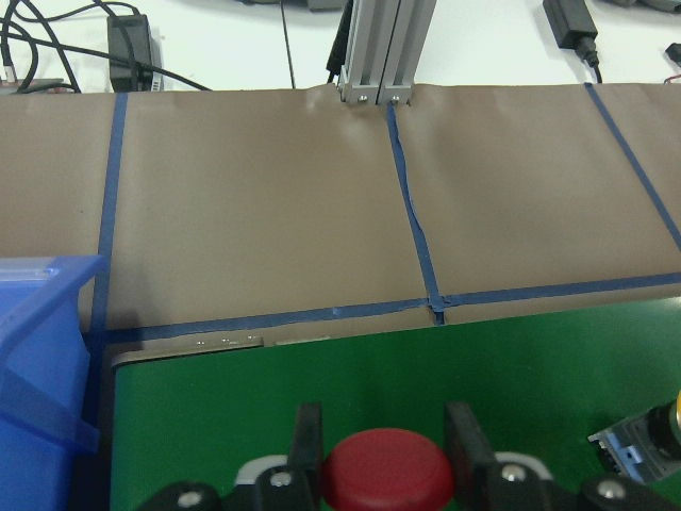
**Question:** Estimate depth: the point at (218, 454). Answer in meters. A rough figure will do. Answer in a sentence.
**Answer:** From where the picture was taken, the point at (218, 454) is about 0.25m away.

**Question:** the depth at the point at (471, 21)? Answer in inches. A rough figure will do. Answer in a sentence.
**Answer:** Looking through the camera, the point at (471, 21) is about 27in away.

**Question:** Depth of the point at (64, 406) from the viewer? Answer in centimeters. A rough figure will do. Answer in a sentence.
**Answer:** The estimated depth of the point at (64, 406) from the camera is 28cm.

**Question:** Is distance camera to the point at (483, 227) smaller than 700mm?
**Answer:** Yes.

